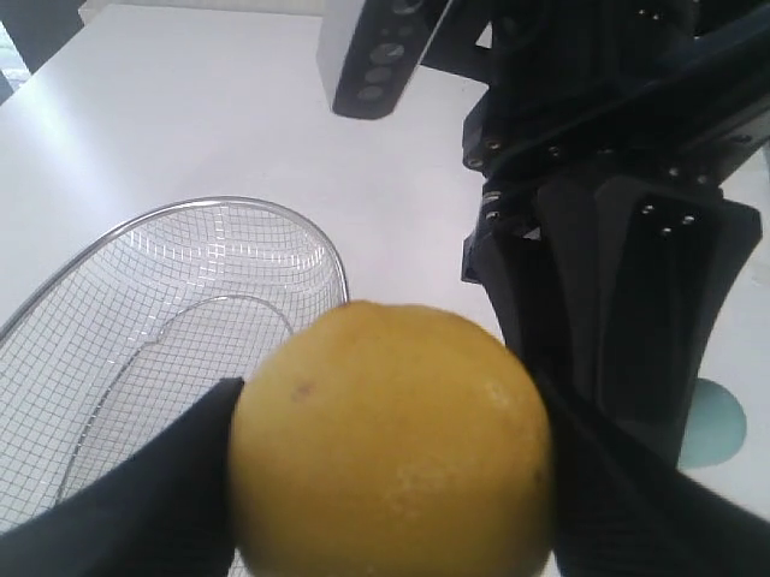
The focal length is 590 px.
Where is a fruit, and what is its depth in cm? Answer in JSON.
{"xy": [391, 435], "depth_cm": 8.3}
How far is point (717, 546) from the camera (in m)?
0.064
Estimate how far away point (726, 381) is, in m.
0.368
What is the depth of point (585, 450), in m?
0.088
